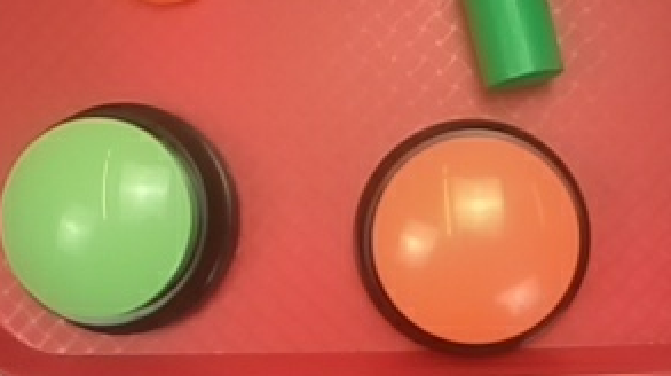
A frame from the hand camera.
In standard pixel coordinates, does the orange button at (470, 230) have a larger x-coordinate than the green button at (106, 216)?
yes
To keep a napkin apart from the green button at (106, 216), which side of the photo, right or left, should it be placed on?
right
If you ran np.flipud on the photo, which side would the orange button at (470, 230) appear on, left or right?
right
